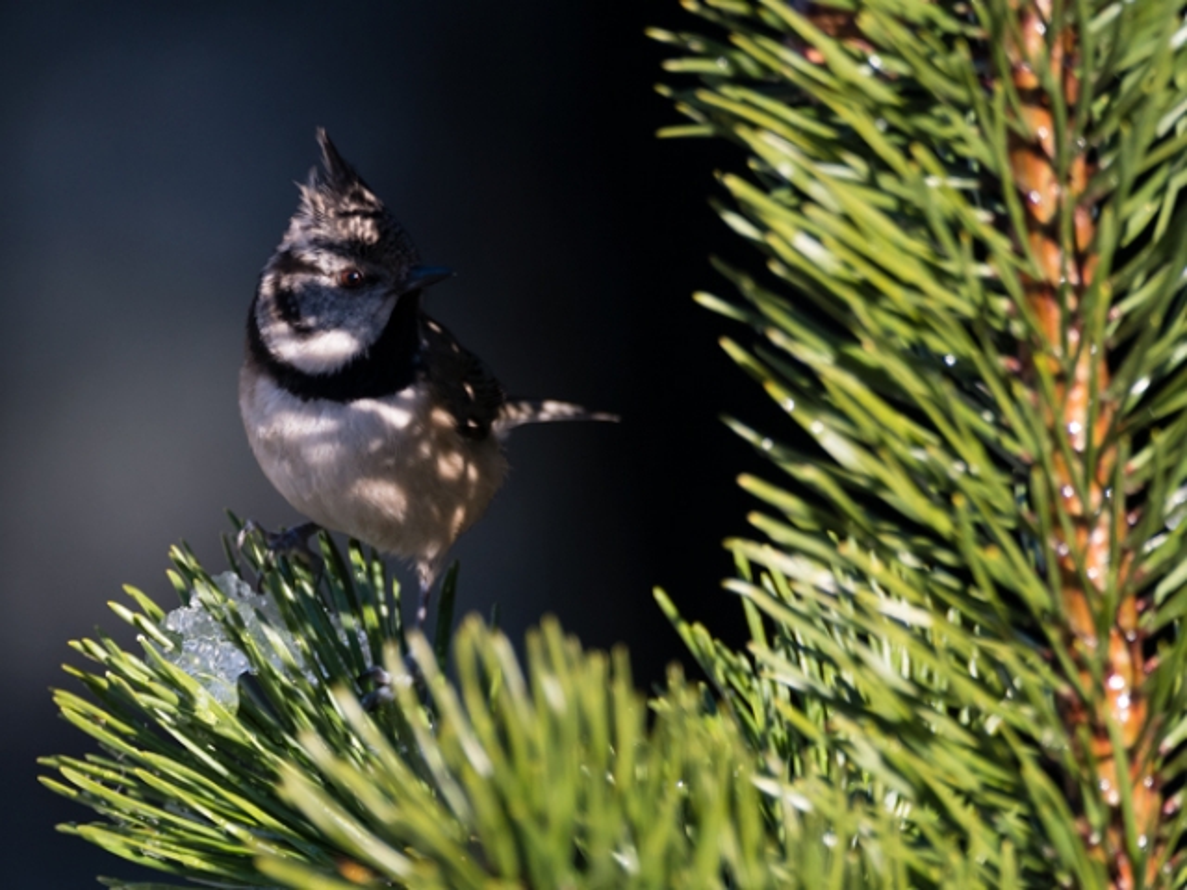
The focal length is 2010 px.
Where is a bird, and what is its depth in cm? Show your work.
Position in the image: (373, 384)
Endpoints: (318, 128), (425, 618)
Size in pixels = √((425 - 318)² + (618 - 128)²) = 502 px
True size ≈ 9.3 cm
Distance from the camera = focal length · true size / size in pixels = 2010 · 9.3 / 502 = 37.2 cm
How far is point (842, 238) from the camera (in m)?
0.18
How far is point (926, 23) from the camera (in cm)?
18.4
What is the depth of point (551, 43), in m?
0.45
